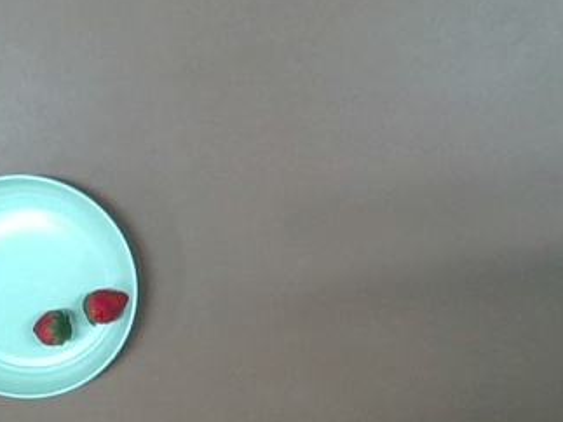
- Depth to the surface at (x=328, y=13), please. Report lengths in inches. A rough figure will do. Just the number.
= 24
- What depth would a depth sensor at the camera report for the surface at (x=377, y=419) in inches? A rough figure will do. Just the number.
= 25
- Work out how far the plate near (x=20, y=232) is from the surface at (x=415, y=419). Report lengths in inches. A rough figure will do. Just the number.
= 16
- Find the depth of the plate near (x=20, y=232). Report lengths in inches. A rough figure will do. Just the number.
= 23
- Distance, the surface at (x=377, y=419) to the surface at (x=436, y=288) in inches? A rough figure will do. Just the number.
= 5
